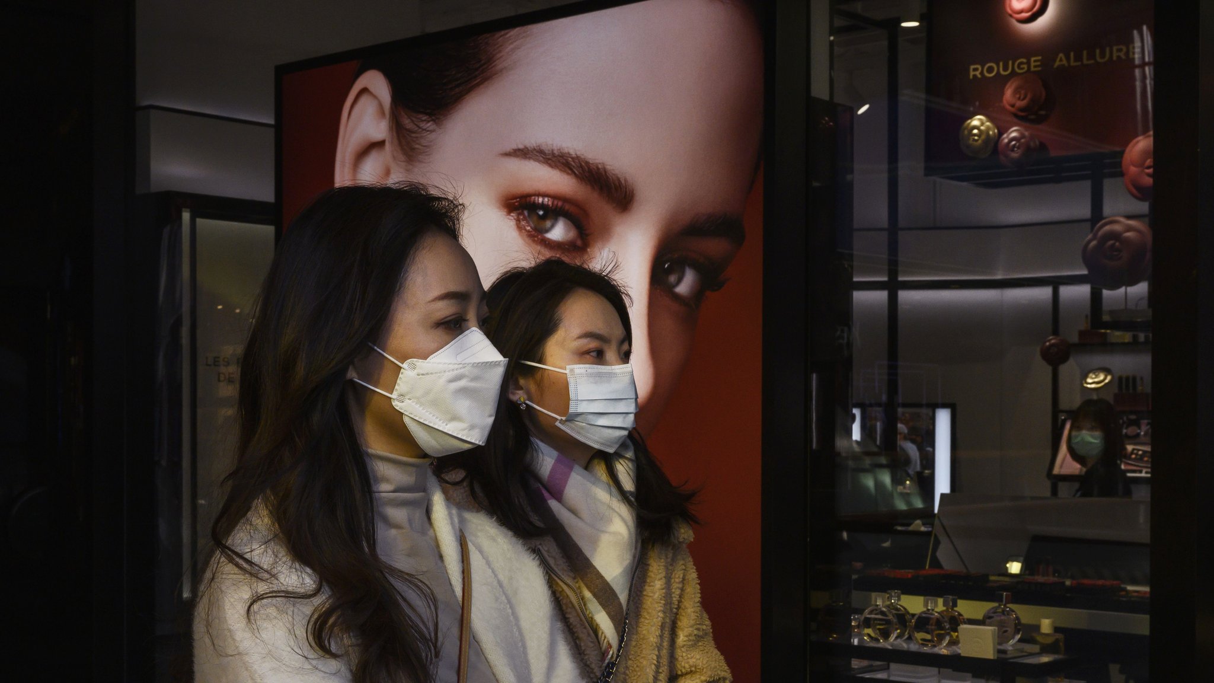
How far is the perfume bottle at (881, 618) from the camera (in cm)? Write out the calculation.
Opposite edges: (878, 593), (879, 643)
Actual size ≈ 13.0 cm
Size in the image = √((879 - 878)² + (643 - 593)²) = 50 px
Focal length ≈ 1190 px
Distance from the camera = focal length · actual size / size in the image = 1190 · 13.0 / 50 = 309.4 cm
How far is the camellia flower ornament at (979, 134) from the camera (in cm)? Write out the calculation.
Opposite edges: (979, 114), (979, 158)
Actual size ≈ 11.0 cm
Size in the image = 158 - 114 = 44 px
Distance from the camera = focal length · actual size / size in the image = 1190 · 11.0 / 44 = 297.5 cm
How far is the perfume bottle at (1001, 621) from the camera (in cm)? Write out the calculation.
Opposite edges: (999, 593), (1017, 641)
Actual size ≈ 12.3 cm
Size in the image = √((1017 - 999)² + (641 - 593)²) = 51 px
Distance from the camera = focal length · actual size / size in the image = 1190 · 12.3 / 51 = 287.0 cm
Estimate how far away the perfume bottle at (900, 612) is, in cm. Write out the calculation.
Opposite edges: (893, 590), (905, 639)
Actual size ≈ 13.0 cm
Size in the image = √((905 - 893)² + (639 - 590)²) = 50 px
Distance from the camera = focal length · actual size / size in the image = 1190 · 13.0 / 50 = 309.4 cm
